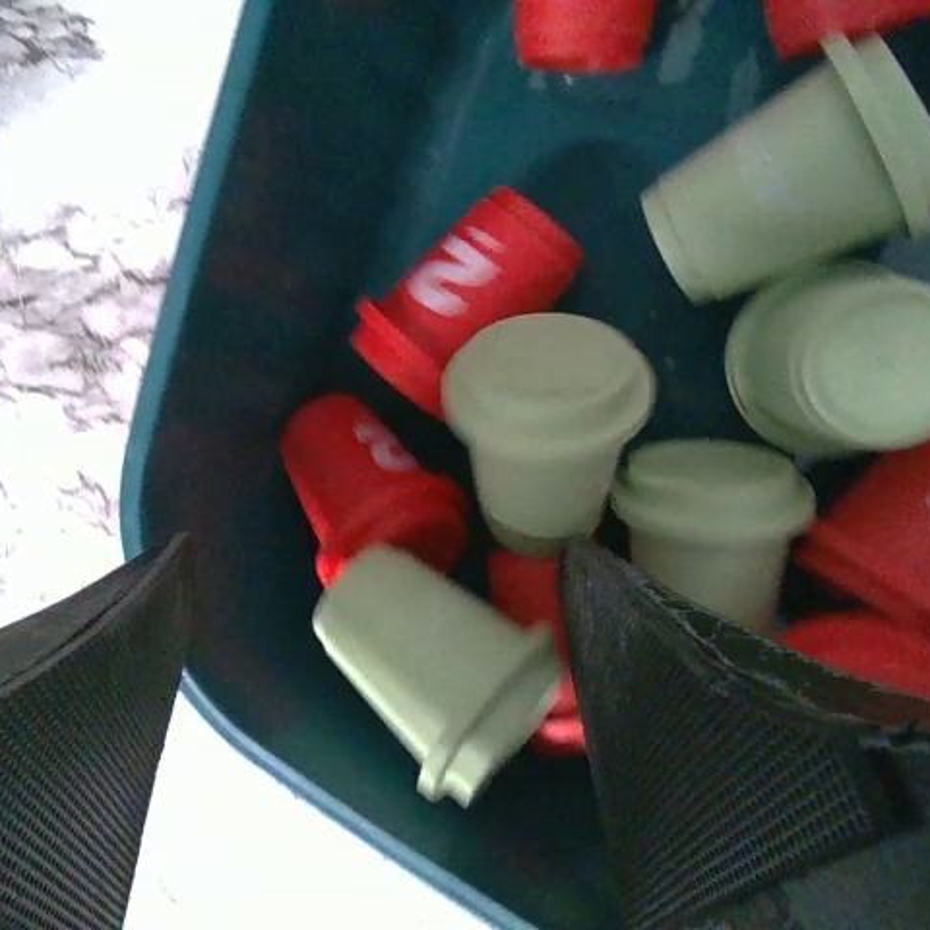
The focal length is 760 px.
From where this photo was taken, how far away is the green-lidded white cup at (464, 682)?
A. 6.5 centimeters
B. 12.8 centimeters
C. 9.1 centimeters
=> B.
Along the tool's pointing axis, how far past the tip is the dark teal plastic tray at (372, 115)?
A. 25.1 centimeters
B. 12.7 centimeters
C. 6.5 centimeters
=> C.
For alignment with the green-lidded white cup at (464, 682), is a left correction of the hand required?
A. Yes
B. No
=> B.
how much left or right till im lined up with the dark teal plastic tray at (372, 115)
[centimetres]
=> 0.3 centimeters right.
